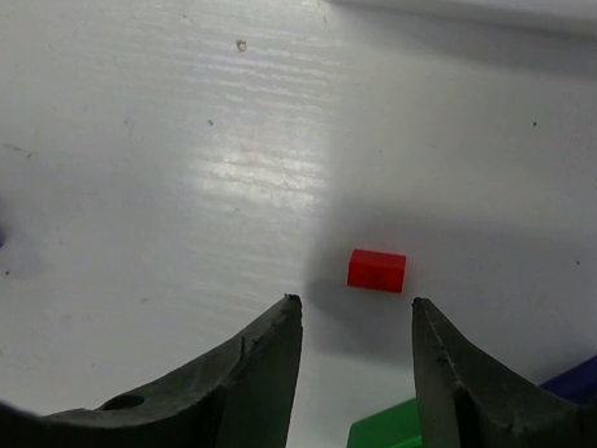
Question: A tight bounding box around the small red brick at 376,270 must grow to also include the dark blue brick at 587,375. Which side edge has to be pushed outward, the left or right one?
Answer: Right.

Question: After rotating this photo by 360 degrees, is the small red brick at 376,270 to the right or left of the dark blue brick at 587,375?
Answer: Left.

